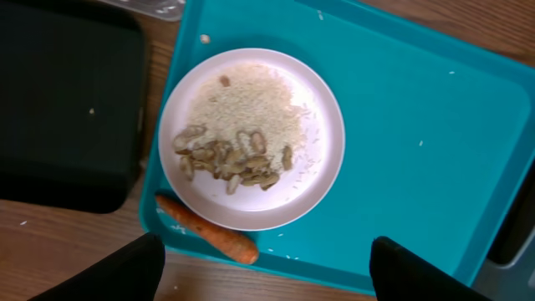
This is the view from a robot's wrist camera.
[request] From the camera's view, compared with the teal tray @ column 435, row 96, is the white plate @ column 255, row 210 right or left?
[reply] left
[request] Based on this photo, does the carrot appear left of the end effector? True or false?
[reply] True
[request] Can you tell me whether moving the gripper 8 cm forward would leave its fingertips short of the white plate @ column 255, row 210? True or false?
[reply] True
